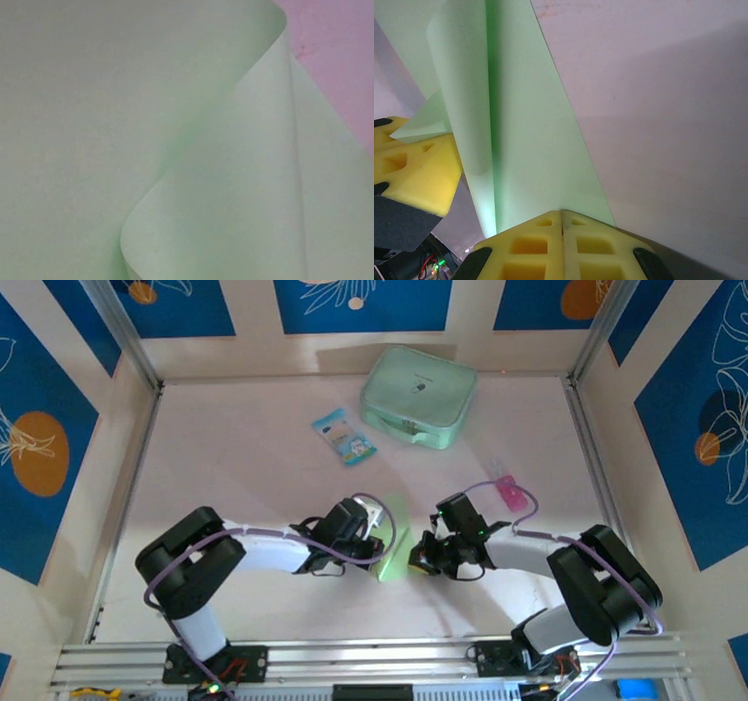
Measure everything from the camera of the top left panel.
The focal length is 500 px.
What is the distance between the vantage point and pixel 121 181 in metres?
0.099

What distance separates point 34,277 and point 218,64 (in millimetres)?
62

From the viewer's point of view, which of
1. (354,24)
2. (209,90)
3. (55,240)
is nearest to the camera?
(55,240)

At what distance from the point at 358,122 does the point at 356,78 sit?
0.012 metres

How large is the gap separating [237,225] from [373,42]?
69 millimetres

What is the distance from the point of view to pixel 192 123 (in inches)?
4.31

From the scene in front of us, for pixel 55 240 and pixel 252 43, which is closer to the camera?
pixel 55 240

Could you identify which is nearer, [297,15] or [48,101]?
[48,101]

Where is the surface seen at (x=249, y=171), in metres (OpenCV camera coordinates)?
(0.014, 0.007, 0.111)

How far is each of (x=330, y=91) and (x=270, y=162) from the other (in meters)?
0.029

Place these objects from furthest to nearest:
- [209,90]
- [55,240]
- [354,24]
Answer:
1. [354,24]
2. [209,90]
3. [55,240]

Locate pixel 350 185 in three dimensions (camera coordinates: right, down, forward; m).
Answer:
(0.041, 0.012, 0.126)

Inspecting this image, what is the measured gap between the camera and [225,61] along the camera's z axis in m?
0.118

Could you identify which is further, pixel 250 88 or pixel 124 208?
pixel 250 88

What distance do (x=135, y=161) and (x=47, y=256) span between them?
2.6 cm

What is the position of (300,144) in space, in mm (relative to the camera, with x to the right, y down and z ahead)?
(27, 1, 122)

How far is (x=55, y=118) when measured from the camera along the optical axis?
9.6 centimetres

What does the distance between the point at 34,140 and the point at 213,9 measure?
0.173ft

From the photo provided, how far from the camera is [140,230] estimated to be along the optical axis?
0.319 ft

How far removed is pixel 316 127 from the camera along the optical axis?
0.125 metres

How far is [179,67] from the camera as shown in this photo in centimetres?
11.2

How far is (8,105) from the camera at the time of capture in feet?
0.304

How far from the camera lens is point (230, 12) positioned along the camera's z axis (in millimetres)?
122
